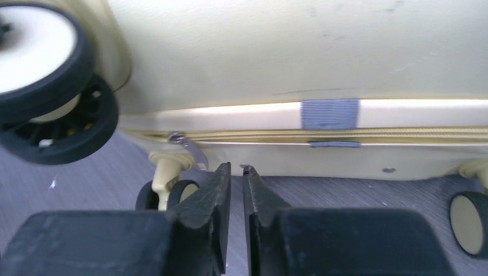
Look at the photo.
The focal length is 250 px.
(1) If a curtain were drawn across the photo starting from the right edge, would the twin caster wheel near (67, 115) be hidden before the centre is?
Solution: no
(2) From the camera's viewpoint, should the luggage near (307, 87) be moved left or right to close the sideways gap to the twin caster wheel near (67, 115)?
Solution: left
